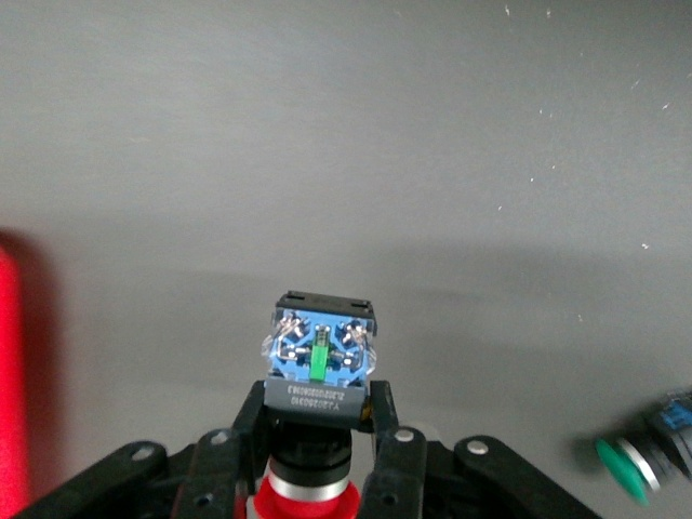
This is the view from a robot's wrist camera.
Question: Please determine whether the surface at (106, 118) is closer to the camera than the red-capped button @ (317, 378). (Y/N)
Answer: N.

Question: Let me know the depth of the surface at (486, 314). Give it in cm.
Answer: 28 cm.

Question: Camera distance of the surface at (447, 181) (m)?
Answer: 0.26 m.

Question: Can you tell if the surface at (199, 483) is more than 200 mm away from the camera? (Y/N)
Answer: N.

